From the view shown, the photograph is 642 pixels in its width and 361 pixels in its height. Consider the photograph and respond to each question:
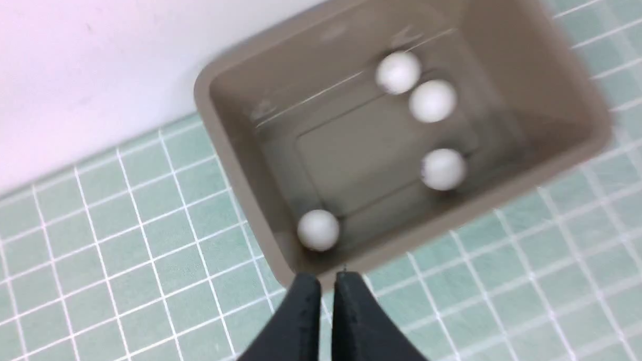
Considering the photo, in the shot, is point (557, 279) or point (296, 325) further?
point (557, 279)

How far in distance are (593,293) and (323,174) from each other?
0.268 metres

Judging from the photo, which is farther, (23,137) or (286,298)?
(23,137)

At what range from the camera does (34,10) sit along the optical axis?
29.1cm

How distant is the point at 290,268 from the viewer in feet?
1.183

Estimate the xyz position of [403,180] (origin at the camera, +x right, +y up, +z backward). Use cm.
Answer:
(8.0, 0.0, -46.1)

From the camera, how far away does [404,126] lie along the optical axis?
0.476m

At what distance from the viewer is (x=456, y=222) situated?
1.196ft

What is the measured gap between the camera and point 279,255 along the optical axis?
0.363 m

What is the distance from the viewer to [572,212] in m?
0.449

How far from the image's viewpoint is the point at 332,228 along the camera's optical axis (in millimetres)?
437

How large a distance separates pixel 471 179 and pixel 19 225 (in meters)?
0.445

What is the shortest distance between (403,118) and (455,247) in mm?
137

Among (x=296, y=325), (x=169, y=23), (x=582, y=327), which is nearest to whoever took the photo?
(x=296, y=325)

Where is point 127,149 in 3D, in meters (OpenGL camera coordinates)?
(-0.195, 0.031, -0.481)

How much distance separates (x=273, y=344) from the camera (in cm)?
8.1

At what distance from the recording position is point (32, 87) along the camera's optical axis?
1.154ft

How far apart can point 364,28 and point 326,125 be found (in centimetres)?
9.9

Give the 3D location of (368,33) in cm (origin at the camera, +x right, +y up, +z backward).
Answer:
(4.4, 13.9, -45.1)

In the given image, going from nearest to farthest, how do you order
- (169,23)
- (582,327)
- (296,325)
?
1. (296,325)
2. (169,23)
3. (582,327)

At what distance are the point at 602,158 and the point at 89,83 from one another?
18.37 inches

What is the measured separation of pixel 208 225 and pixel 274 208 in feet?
0.277

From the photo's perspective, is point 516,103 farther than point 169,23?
Yes
